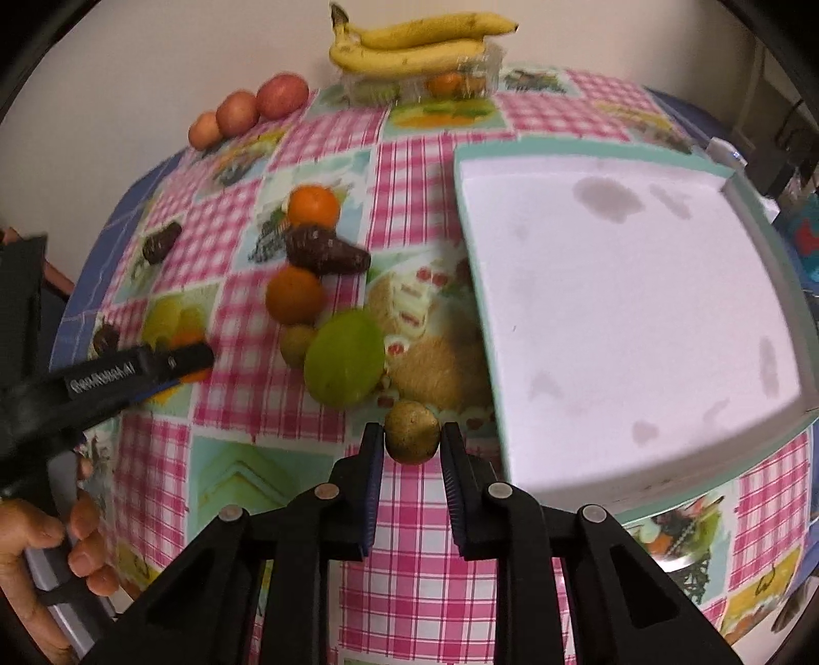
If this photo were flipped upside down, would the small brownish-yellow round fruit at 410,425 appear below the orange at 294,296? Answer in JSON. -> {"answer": "no"}
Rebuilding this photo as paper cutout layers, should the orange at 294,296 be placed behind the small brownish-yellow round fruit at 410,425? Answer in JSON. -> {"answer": "yes"}
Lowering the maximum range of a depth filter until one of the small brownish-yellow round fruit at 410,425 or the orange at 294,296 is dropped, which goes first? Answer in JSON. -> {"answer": "the orange"}
